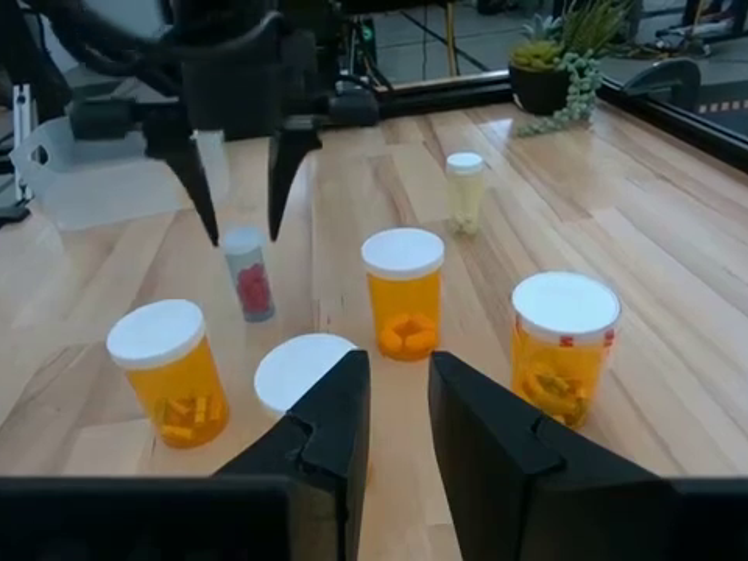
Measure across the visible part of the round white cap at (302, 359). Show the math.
True span: about 4.0 cm
Endpoints: (260, 398), (329, 335)
Span in pixels = sqrt((329 - 260)^2 + (398 - 335)^2) = 93 px
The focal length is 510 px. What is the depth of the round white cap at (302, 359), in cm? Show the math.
Distance = focal length * true span / span in pixels = 510 * 4.0 / 93 = 21.9 cm
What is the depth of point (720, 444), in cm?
23.2
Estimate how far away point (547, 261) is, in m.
0.374
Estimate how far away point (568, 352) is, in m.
0.215
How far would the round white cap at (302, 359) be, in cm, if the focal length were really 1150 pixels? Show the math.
Distance = focal length * true span / span in pixels = 1150 * 4.0 / 93 = 49.5 cm
